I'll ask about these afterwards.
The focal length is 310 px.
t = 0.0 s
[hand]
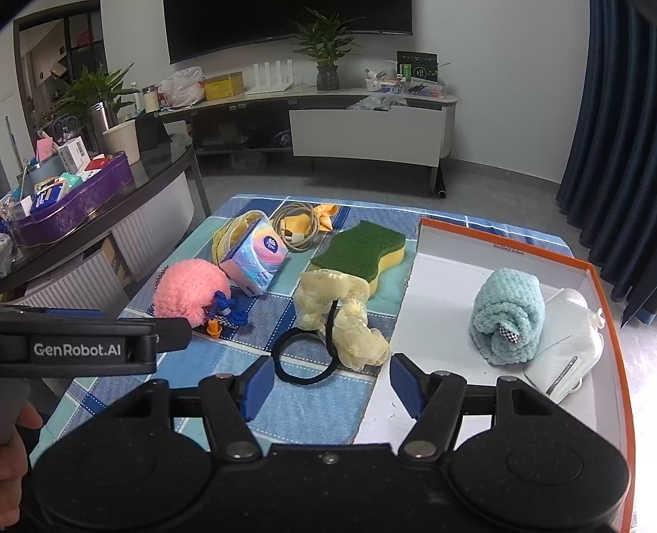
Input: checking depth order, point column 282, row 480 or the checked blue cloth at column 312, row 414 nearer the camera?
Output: point column 282, row 480
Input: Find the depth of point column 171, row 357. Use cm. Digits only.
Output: 26.7
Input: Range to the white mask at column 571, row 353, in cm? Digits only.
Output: 20.0
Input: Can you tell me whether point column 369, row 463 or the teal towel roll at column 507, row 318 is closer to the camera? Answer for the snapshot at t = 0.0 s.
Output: point column 369, row 463
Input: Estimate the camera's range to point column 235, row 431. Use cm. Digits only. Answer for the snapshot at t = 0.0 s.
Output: 6.2
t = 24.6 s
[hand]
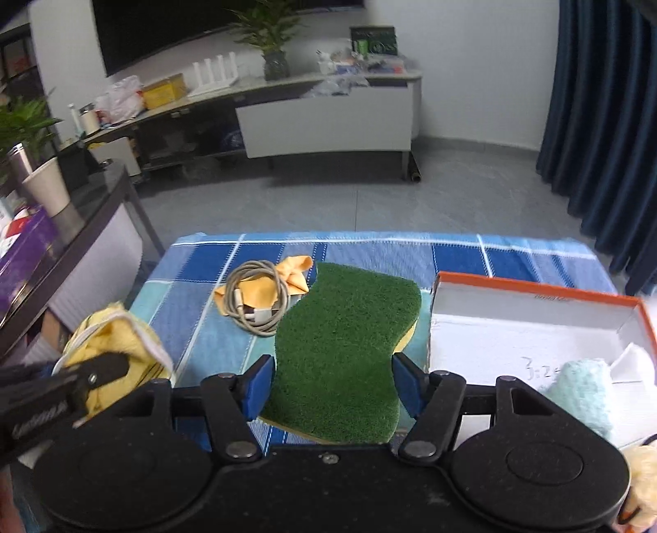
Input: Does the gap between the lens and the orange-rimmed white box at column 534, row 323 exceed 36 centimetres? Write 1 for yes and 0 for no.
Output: 0
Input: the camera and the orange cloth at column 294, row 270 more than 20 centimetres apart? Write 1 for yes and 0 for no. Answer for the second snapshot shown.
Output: 1
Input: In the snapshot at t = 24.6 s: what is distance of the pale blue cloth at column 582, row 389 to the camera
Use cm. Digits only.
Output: 12.7
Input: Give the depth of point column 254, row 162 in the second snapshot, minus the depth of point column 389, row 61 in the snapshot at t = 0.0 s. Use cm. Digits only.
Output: 28.0
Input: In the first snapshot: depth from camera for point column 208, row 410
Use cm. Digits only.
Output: 7.0
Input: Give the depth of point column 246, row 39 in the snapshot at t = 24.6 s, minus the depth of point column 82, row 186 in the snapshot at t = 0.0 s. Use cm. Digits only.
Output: 51.9
